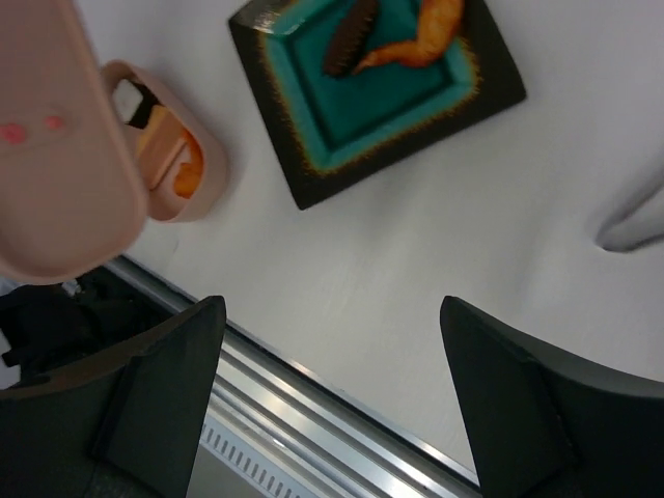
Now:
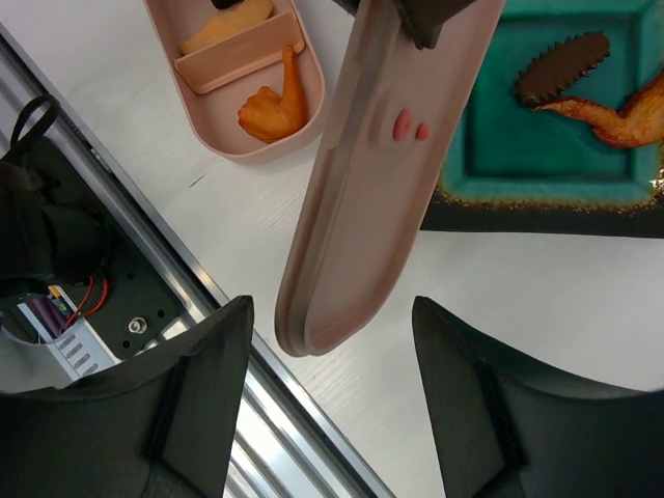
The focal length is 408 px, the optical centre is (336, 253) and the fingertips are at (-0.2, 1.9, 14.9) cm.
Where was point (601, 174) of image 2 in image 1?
[428, 91]
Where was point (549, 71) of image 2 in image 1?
[340, 42]
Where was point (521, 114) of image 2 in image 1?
[347, 83]
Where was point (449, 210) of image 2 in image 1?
[325, 182]
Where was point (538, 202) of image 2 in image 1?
[386, 141]
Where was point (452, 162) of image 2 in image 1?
[314, 147]
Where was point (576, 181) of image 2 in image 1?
[411, 107]
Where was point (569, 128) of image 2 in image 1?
[387, 71]
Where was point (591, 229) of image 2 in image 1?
[435, 139]
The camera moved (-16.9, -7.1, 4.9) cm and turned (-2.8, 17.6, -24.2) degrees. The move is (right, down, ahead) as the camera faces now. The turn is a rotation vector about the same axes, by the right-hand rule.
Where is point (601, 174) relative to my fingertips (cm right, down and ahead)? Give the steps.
Match in image 1: (428, 91)
Lens distortion: small
With the camera's turn undone = (428, 91) rotated by (2.8, -17.6, 24.2) degrees = (366, 101)
Shift in x = 366 - 601 = -235 px
Pixels from centre = 366 - 336 = 30 px
Depth = (focal length * move right - pixels from centre * move ahead) / shift = (408 * (-16.9) - 30 * 4.9) / (-235) = (-6895.2 - 147) / (-235) = -7042.2 / (-235) = 30.0 cm
Right of the camera: about 19.8 cm
Down from the camera: about -5.9 cm
Offset = (right, down, depth) - fingertips = (19.8, -5.9, 30.0) - (-0.2, 1.9, 14.9) = (20.0, -7.8, 15.1) cm
Between the fingers? no
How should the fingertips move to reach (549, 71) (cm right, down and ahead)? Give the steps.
Match in image 1: (340, 42)
Lens distortion: small
With the camera's turn undone = (340, 42) rotated by (2.8, -17.6, 24.2) degrees = (310, 9)
Shift in x = 310 - 549 = -239 px
Pixels from centre = 310 - 336 = -26 px
Depth = (focal length * move right - pixels from centre * move ahead) / shift = (408 * (-16.9) - (-26) * 4.9) / (-239) = (-6895.2 - (-127.4)) / (-239) = -6767.8 / (-239) = 28.3 cm
Right of the camera: about 15.0 cm
Down from the camera: about -12.8 cm
Offset = (right, down, depth) - fingertips = (15.0, -12.8, 28.3) - (-0.2, 1.9, 14.9) = (15.2, -14.7, 13.4) cm
Between the fingers? no
